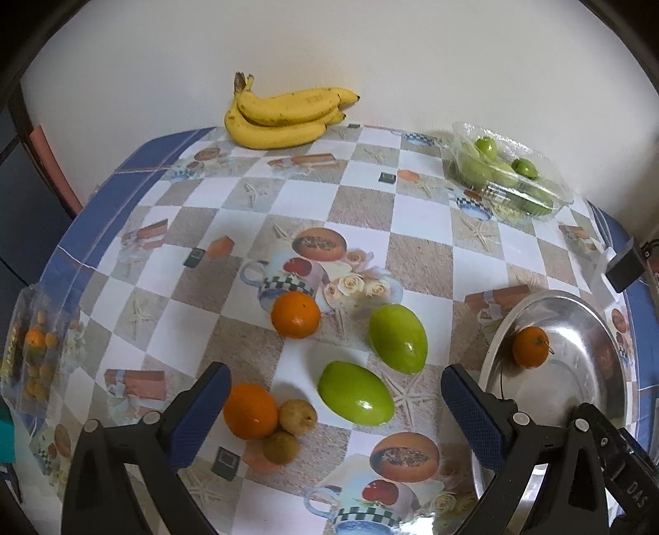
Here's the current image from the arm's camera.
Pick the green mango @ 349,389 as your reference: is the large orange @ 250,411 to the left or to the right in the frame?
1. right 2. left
2

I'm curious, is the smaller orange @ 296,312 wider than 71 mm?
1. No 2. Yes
1

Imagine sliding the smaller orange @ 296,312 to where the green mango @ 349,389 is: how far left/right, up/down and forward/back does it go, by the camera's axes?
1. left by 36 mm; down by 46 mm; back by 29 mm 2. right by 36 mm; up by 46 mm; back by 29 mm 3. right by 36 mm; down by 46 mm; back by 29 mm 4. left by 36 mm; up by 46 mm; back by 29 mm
3

